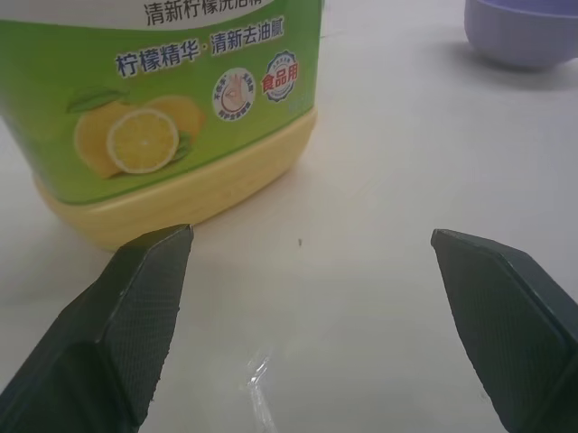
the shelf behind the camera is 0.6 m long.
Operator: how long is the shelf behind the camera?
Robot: 0.6 m
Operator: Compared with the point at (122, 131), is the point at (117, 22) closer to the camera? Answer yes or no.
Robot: Yes.
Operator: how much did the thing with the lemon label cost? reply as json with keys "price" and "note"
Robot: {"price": null, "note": "can't tell the price from the photo"}
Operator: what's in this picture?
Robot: two dark gripper fingers over a pale surface, with a yellow container with a green lemon label on the left and part of a purple bowl-like object at the top right.
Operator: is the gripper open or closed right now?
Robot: the gripper is open.
